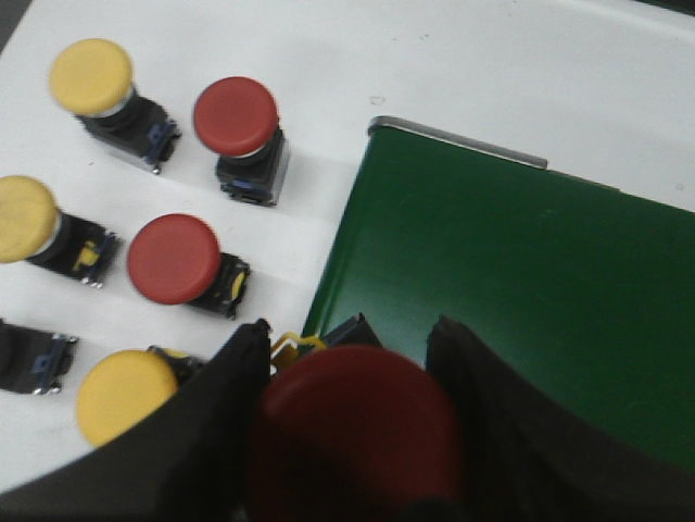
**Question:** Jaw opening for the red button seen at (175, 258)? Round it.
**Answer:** 0.04 m.

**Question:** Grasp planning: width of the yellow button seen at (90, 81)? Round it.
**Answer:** 0.04 m.

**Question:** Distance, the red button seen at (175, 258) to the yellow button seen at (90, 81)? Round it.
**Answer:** 0.09 m.

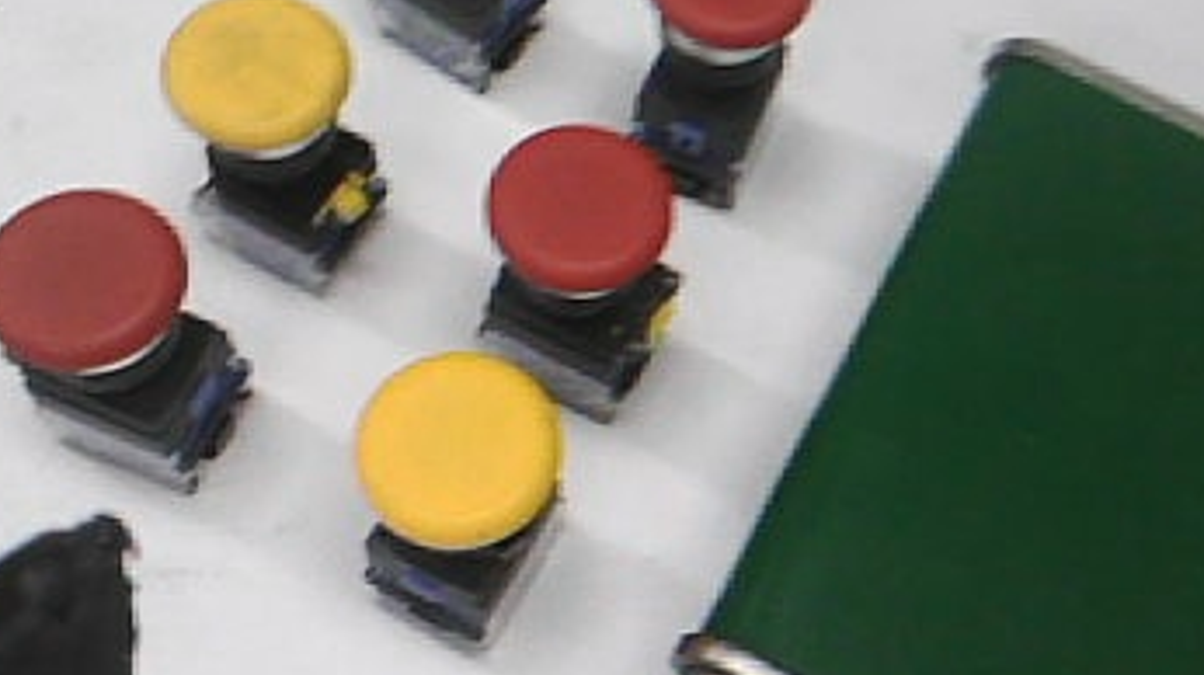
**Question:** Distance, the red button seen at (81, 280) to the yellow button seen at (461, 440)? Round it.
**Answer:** 0.08 m.

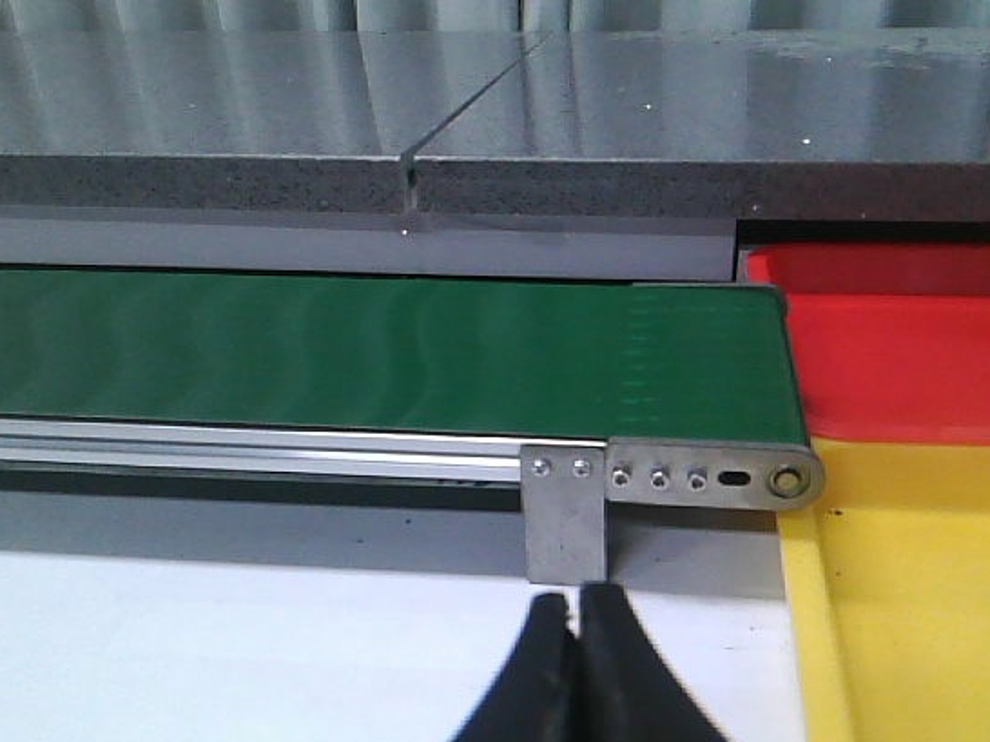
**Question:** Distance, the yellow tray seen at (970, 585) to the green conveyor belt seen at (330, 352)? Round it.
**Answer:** 0.29 m.

